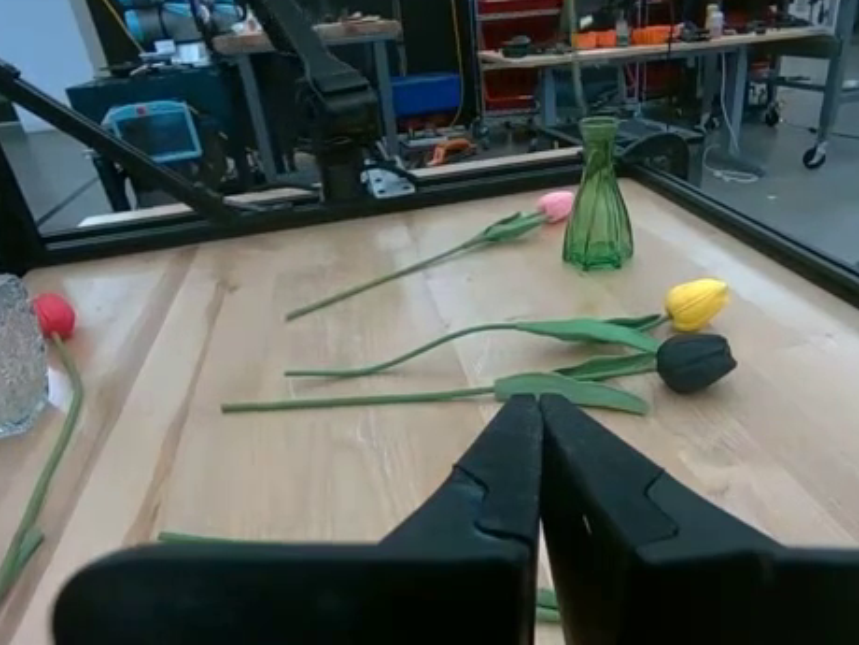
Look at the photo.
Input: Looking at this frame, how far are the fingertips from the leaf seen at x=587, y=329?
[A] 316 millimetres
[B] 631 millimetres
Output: A
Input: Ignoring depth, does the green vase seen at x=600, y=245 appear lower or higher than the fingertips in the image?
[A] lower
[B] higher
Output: B
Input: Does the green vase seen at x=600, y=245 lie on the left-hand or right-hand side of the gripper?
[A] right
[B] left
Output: A
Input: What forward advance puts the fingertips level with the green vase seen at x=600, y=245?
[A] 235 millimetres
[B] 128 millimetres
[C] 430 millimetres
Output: C
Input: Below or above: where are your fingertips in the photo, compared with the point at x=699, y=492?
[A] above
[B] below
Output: A
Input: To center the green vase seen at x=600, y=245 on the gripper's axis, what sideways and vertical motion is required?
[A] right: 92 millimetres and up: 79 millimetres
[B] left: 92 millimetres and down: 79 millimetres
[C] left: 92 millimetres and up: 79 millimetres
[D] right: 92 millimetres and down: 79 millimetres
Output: D
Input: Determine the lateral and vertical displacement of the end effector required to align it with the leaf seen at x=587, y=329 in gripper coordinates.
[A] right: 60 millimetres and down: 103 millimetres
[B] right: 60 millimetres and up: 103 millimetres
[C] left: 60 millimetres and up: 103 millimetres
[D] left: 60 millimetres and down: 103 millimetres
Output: A
